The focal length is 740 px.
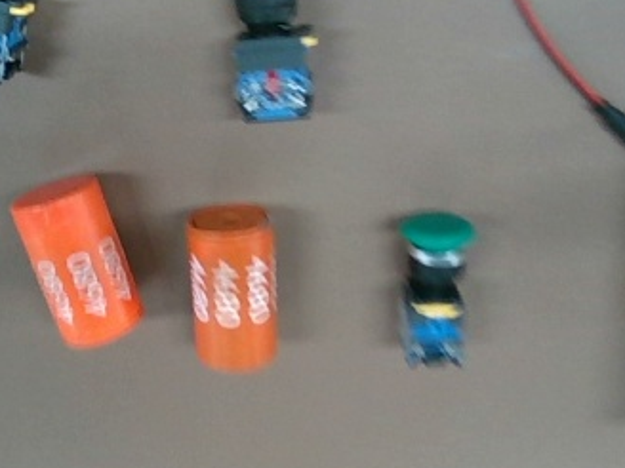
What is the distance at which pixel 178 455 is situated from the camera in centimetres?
46.4

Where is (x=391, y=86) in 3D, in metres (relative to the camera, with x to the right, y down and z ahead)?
(0.040, -0.076, 0.381)

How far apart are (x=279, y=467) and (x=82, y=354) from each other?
142 millimetres

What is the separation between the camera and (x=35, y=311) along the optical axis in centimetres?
42.5

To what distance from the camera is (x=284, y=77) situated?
351 millimetres

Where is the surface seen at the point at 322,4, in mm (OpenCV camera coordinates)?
(5, -114, 365)

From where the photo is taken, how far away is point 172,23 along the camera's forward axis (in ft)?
1.204

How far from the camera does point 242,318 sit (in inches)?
14.94

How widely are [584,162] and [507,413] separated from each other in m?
0.161

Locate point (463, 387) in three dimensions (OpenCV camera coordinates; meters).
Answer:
(0.091, 0.092, 0.449)

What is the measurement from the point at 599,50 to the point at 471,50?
64mm

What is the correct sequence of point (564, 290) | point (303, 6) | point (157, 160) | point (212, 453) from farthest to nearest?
point (212, 453), point (564, 290), point (157, 160), point (303, 6)

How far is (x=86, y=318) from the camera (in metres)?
0.378

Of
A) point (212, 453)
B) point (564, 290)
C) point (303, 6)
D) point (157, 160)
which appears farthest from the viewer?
point (212, 453)

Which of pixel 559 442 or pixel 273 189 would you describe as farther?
pixel 559 442

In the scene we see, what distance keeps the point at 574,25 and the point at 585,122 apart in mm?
51

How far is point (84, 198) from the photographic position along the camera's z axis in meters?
0.366

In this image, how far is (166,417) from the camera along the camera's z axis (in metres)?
0.454

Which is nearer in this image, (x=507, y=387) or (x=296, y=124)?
(x=296, y=124)

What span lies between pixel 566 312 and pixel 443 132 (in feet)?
0.434

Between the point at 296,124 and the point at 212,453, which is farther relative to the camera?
the point at 212,453

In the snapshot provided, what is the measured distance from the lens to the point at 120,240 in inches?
16.16

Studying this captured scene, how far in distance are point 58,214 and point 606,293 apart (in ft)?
0.996
